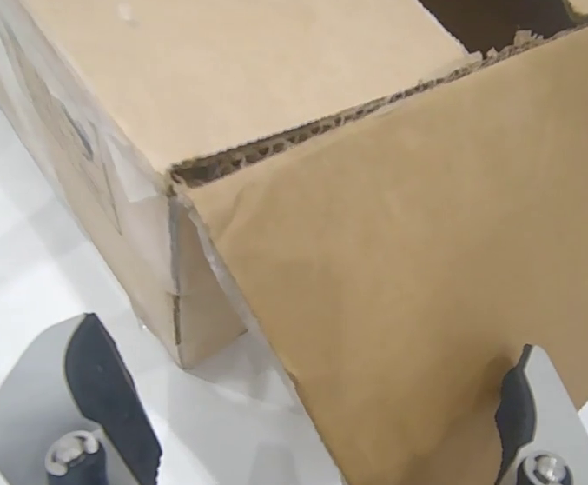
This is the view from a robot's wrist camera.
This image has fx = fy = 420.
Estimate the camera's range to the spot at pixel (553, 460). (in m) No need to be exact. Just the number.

0.08

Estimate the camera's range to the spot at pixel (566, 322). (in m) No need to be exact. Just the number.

0.14

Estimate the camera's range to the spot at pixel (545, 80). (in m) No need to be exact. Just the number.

0.14

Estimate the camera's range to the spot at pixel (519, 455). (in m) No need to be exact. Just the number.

0.08

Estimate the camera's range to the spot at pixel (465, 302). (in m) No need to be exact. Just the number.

0.12

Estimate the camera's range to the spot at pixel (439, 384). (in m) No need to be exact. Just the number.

0.11

